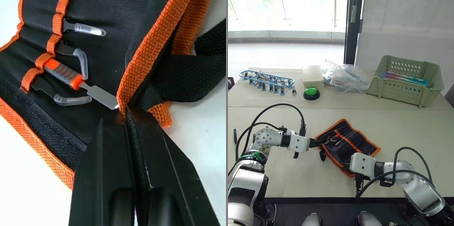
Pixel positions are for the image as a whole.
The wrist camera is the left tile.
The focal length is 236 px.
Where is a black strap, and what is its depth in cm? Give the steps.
Position in the image: (208, 62)
Edge pixels: (195, 43), (218, 82)
Size in the image = √((218 − 195)² + (82 − 43)²) = 45 px
Real size ≈ 2.0 cm
Depth = focal length × real size / size in the image = 236 × 2.0 / 45 = 10.5 cm
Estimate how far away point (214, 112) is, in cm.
10.2
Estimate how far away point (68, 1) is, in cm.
15.3
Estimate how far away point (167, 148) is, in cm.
6.8
